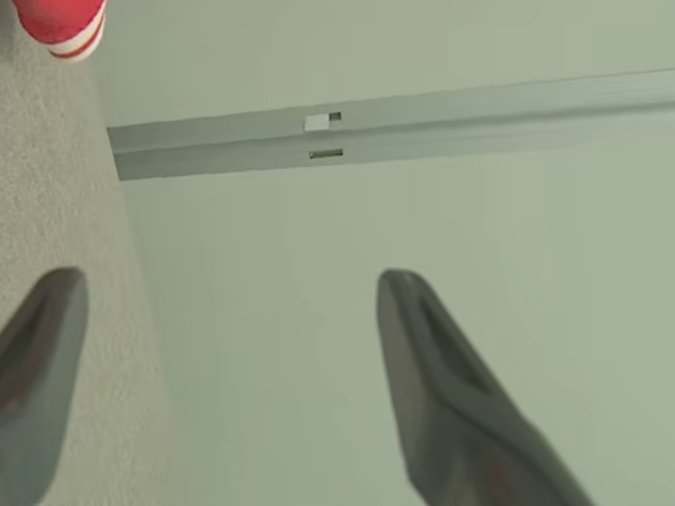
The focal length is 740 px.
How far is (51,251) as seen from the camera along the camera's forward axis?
0.298m

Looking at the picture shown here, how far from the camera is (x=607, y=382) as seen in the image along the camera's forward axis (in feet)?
2.679

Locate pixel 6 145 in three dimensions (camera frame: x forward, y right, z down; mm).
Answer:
(262, -125, -41)

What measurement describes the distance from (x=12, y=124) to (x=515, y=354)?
63.8 centimetres

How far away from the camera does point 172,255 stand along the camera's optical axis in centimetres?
77.3

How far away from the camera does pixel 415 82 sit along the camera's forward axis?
687 millimetres

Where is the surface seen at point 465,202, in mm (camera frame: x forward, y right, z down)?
(727, 119, -48)

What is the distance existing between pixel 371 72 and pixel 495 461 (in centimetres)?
63.2

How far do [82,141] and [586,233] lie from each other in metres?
0.530

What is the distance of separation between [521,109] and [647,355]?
29.8cm

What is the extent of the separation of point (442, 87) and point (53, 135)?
444 millimetres

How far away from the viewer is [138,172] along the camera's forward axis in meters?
0.732

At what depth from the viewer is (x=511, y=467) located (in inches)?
3.19

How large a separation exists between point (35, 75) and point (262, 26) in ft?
1.284

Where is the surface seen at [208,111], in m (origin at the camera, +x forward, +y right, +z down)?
(0.706, -0.125, -0.139)

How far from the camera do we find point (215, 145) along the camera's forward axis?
72.5cm

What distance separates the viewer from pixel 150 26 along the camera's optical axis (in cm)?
65.8

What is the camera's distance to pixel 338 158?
71.8 centimetres
